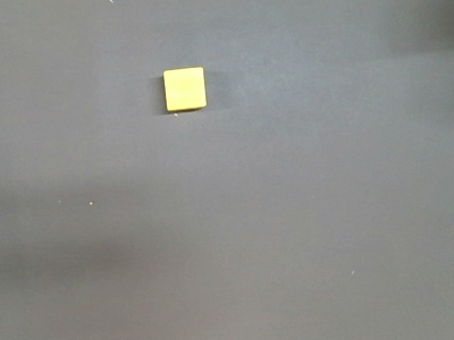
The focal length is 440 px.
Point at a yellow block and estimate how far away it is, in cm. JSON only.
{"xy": [183, 82], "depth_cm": 55.1}
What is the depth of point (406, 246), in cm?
62.6
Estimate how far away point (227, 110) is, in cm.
60.0
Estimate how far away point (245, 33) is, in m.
0.582
